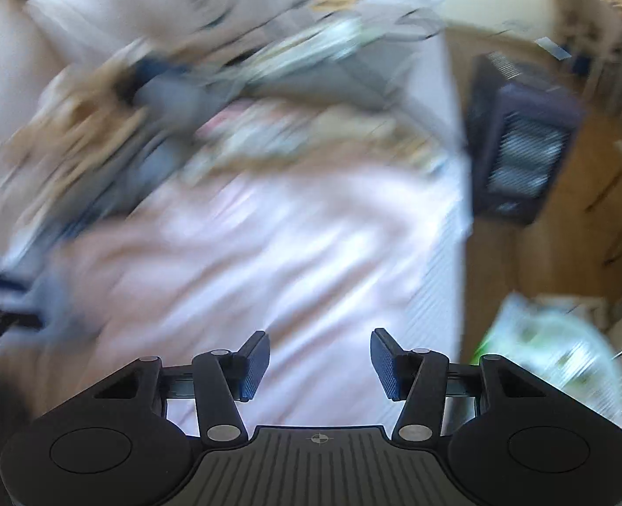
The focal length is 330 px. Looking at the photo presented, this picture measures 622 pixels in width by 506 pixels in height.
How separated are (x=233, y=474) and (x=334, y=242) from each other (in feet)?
0.82

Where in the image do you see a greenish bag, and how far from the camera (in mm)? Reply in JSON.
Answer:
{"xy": [552, 350], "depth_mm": 323}

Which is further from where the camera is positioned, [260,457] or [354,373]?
[354,373]

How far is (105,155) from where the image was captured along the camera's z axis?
354 millimetres

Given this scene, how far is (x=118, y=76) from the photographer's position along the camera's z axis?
1.513 ft

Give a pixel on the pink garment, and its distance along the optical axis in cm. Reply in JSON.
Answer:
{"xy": [254, 254], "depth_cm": 28.2}

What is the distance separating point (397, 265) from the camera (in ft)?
0.94

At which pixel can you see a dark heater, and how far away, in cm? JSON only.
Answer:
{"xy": [526, 144], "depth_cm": 63.1}

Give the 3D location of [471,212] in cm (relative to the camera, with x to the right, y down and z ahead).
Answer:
(45.5, -11.7, 84.6)

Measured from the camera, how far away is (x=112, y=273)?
28.8 centimetres

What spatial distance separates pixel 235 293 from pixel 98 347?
0.15m

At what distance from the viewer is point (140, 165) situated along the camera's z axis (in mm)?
364

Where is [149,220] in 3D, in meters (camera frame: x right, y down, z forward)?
(-0.160, -0.032, 0.294)

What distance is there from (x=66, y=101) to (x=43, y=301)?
11.24 inches

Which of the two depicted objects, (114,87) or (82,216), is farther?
(114,87)

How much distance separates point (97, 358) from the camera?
251 mm

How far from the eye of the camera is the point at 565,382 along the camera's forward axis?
314 millimetres

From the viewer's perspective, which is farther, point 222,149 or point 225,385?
point 222,149

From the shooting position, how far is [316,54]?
442 millimetres

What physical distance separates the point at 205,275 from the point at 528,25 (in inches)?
137.43

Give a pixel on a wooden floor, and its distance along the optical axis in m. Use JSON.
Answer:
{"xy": [583, 236], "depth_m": 0.794}
